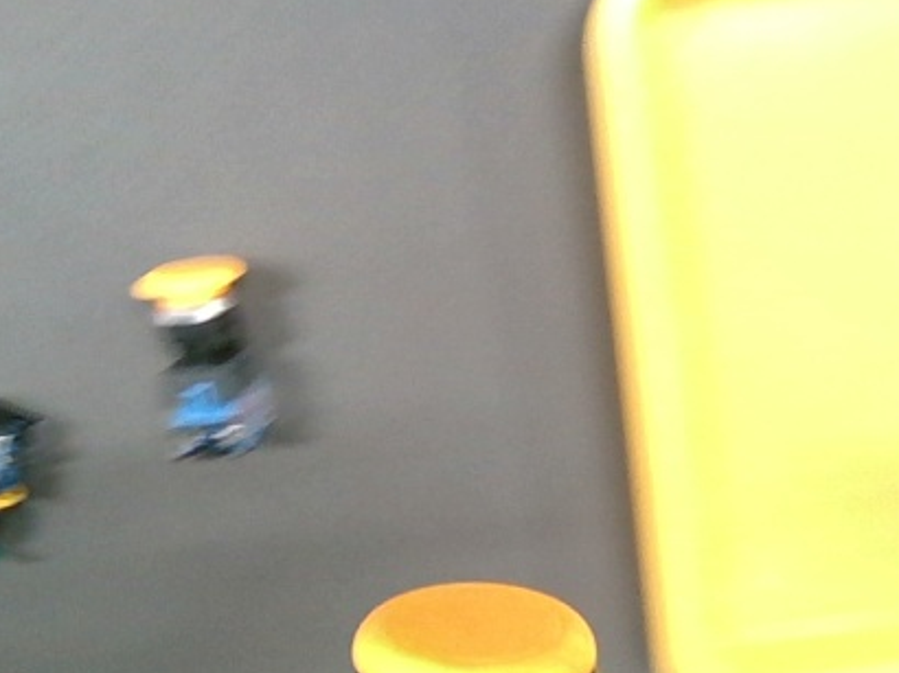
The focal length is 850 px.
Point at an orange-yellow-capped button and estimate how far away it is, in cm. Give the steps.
Pixel: (472, 652)
Opposite edges: (354, 653), (595, 653)
Apparent span = 595 - 354 = 241 px
True span ~ 4.0 cm
Distance = focal length * true span / apparent span = 850 * 4.0 / 241 = 14.1 cm
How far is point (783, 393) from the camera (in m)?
0.38
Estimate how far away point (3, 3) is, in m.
0.33
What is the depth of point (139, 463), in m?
0.39
